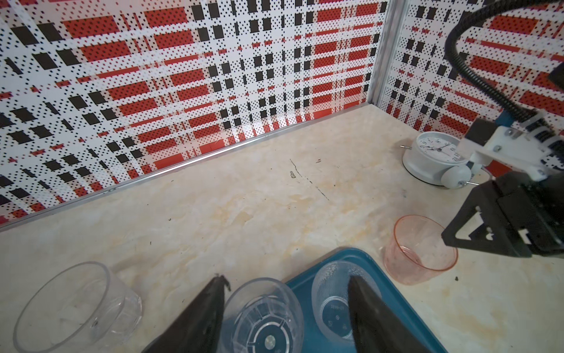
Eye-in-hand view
1. Tell me how to nudge the arm so it's aiming right at the tray at (x=312, y=339). Answer in a sentence.
The move is 1.4 inches to the right and 7.9 inches down.
2. How much left-right adjustment before the fingers are lined up with the white alarm clock at (x=433, y=162)? Answer in a sentence.
My estimate is 11.7 inches to the right.
3. How far away from the viewer does the white alarm clock at (x=433, y=162) sit? Tell me briefly.
About 15.6 inches from the camera.
4. Compute the distance along the gripper's forward axis from the finger tips to the tray at (x=312, y=339). Tell me briefly.
Roughly 2.9 inches.
